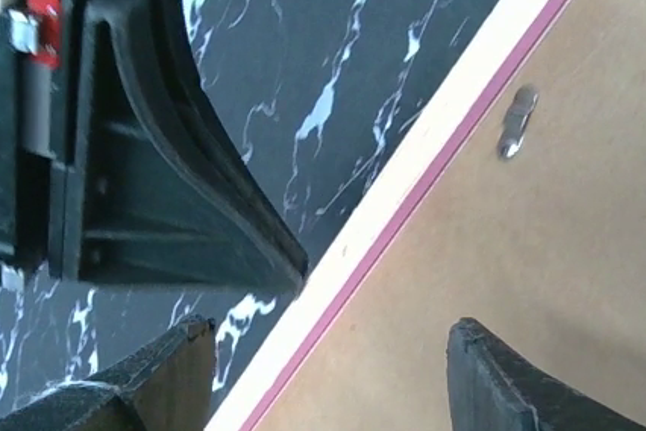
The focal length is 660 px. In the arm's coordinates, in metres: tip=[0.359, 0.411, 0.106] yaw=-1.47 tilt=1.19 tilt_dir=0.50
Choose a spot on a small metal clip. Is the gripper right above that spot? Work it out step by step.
Small metal clip: at (526, 94)
Where the gripper would land: (510, 335)
Offset right in the image ≈ 0.012 m
Offset up in the image ≈ 0.075 m
Image right, in the arm's axes = (cos(yaw), sin(yaw)) = (cos(-1.47), sin(-1.47)) = (0.101, -0.995)
Image up, in the arm's axes = (-sin(yaw), cos(yaw)) = (0.995, 0.101)
Move = offset right * image right + offset up * image up = 0.012 * (0.101, -0.995) + 0.075 * (0.995, 0.101) = (0.076, -0.004) m
Target = tip + move = (0.359, 0.411) + (0.076, -0.004) = (0.435, 0.407) m
Length of the move = sqrt(0.076^2 + (-0.004)^2) = 0.076 m
Lined up (within 0.02 m)? 0.076 >= 0.02, so no
